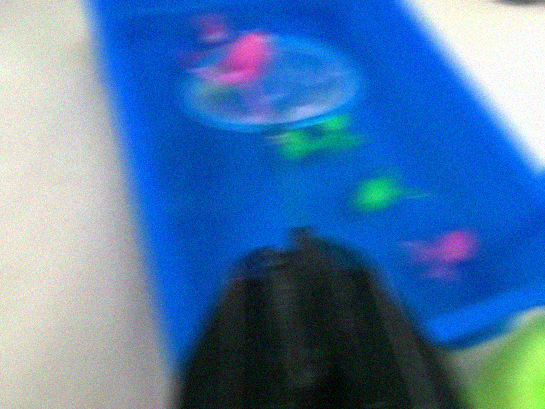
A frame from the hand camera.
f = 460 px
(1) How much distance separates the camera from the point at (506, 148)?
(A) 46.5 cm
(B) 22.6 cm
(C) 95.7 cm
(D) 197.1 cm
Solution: (B)
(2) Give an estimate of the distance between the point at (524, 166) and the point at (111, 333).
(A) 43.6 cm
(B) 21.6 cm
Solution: (B)
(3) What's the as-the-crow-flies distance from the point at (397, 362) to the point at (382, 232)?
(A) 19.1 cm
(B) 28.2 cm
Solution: (A)
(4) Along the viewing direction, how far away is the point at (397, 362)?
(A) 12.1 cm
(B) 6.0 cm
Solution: (B)
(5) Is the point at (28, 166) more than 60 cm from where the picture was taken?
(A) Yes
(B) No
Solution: (B)
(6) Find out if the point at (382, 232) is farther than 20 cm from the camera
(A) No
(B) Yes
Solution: (B)
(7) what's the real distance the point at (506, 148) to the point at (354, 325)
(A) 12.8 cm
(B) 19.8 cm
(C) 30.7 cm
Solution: (B)
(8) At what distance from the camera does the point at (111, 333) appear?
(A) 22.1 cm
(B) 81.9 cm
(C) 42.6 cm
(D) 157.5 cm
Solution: (A)
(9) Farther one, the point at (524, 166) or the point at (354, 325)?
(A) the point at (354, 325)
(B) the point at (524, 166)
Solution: (B)
